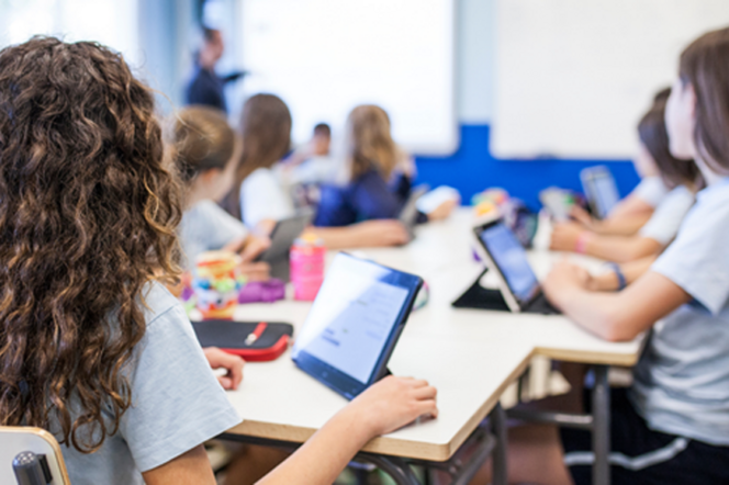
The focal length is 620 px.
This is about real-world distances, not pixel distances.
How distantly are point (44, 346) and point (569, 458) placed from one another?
1.11m

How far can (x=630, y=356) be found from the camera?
1213 millimetres

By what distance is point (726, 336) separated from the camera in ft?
4.10

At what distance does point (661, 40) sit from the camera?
4.01 meters

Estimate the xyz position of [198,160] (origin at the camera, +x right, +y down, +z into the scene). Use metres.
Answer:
(-0.46, -0.23, 1.73)

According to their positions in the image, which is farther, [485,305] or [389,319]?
[485,305]

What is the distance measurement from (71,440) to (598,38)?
13.9ft

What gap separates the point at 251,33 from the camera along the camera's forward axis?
5148 millimetres

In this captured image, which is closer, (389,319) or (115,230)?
(115,230)

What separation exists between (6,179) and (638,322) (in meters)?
1.12

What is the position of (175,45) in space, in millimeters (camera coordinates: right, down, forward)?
(-1593, -1657, 5211)

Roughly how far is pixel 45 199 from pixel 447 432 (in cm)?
59

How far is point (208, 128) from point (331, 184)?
3.05 ft

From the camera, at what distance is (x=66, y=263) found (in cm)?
65

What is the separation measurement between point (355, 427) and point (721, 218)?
2.71 ft

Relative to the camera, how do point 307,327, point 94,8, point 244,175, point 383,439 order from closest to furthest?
point 383,439
point 307,327
point 244,175
point 94,8

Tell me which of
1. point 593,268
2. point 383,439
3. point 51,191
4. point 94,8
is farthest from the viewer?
point 94,8

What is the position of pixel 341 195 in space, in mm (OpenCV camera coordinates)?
(-95, -197, 2611)

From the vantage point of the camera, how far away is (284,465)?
796 mm

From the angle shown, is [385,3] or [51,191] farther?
[385,3]

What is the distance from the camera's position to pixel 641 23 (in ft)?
13.2

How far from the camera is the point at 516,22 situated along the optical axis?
427 cm

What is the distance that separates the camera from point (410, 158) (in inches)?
175
